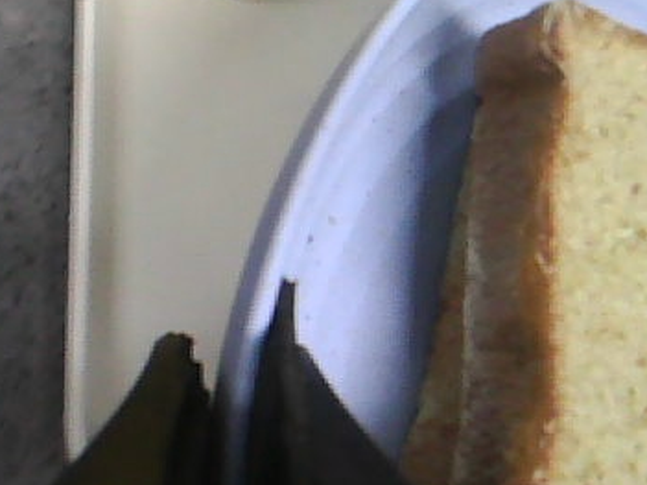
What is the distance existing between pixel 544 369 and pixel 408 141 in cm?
5.4

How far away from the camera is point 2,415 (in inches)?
8.09

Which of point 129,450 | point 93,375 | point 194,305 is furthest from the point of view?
point 194,305

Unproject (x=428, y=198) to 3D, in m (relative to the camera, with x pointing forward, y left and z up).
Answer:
(0.191, -0.022, 0.009)

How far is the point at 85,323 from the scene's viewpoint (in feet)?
0.722

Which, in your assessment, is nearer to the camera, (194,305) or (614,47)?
(614,47)

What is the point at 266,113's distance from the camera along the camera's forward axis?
269mm

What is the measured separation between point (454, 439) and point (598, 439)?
1.11 inches

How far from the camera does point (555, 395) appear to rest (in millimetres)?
154

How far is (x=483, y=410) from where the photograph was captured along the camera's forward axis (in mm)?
164

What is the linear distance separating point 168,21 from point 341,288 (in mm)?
116

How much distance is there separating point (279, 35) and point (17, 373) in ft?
0.427

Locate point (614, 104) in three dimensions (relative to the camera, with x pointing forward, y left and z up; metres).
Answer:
(0.173, -0.054, 0.026)

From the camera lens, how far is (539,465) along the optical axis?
15.2 centimetres

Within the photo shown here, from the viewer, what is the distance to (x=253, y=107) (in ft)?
0.874

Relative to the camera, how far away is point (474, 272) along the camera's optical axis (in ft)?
0.569

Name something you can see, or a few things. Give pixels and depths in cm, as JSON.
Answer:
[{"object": "plate", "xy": [389, 150], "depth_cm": 18.1}, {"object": "tray", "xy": [174, 150], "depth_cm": 24.7}]

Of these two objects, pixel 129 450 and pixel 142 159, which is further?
pixel 142 159
